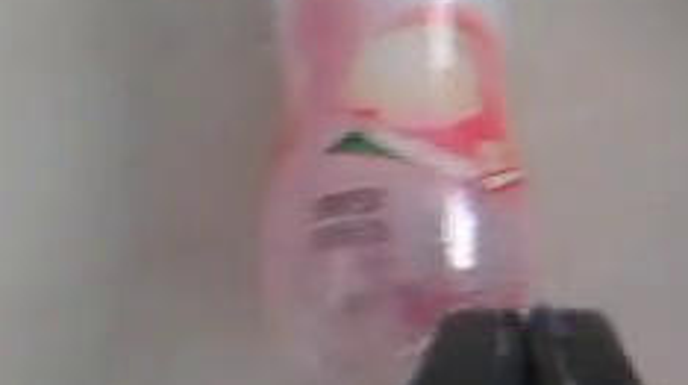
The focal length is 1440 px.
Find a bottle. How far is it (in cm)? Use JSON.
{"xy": [395, 227], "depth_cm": 31.7}
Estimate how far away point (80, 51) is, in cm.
40.0
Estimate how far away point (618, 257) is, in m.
0.387
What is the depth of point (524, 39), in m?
0.412
